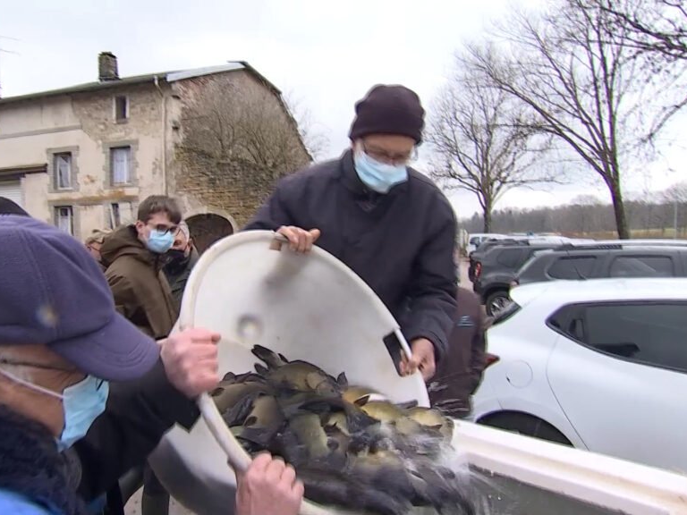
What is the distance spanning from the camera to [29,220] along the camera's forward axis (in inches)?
38.8

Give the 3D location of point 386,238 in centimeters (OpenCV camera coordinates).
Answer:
(18, -8, 221)

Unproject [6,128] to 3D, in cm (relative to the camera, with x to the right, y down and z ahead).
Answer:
(-1689, -649, 2573)

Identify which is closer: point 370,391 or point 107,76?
point 370,391

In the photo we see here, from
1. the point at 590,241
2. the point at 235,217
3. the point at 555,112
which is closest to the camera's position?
the point at 590,241

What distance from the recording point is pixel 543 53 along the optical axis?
1833cm

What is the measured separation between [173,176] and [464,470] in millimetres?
22760

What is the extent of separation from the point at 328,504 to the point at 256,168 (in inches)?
872

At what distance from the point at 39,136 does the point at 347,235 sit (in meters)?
27.7

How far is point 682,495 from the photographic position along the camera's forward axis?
5.69 feet

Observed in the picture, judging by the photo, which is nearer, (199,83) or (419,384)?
(419,384)

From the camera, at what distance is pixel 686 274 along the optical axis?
8811mm

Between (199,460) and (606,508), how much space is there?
129 cm

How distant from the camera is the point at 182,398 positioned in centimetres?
137

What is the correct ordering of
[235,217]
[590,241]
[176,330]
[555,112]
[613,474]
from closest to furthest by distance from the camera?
[176,330]
[613,474]
[590,241]
[555,112]
[235,217]

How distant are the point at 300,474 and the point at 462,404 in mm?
2328

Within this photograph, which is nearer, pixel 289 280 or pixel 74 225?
pixel 289 280

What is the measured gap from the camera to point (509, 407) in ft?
12.4

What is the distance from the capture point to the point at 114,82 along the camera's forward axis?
2316 centimetres

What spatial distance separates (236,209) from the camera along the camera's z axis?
2279cm

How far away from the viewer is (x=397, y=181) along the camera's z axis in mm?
2201

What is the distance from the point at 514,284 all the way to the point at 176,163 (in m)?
16.9

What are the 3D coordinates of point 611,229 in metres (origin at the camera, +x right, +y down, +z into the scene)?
(22.40, -2.37, 46.75)
